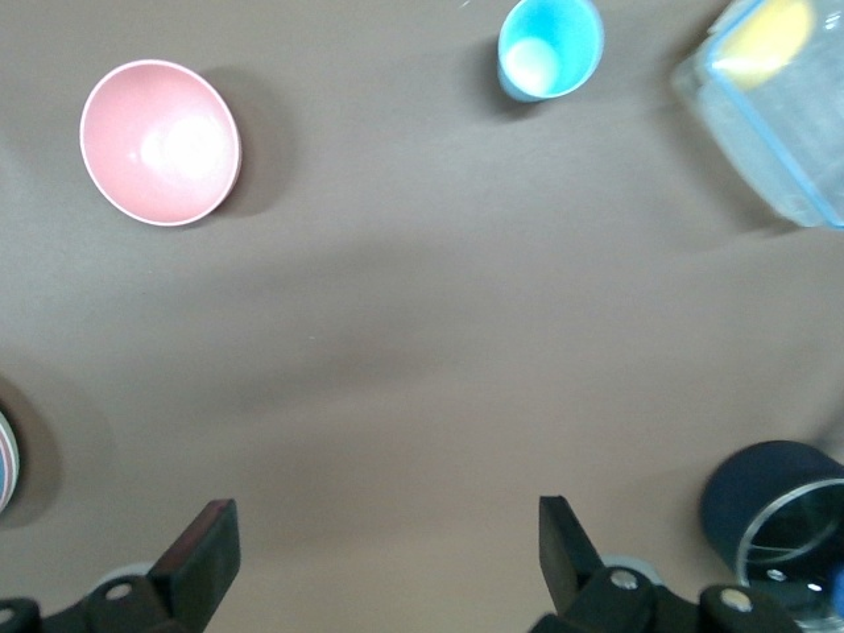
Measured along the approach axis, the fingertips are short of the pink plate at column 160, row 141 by 0.332 metres.
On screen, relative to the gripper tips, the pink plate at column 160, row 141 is higher.
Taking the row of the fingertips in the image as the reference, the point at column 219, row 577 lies below it.
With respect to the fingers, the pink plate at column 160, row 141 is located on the left.
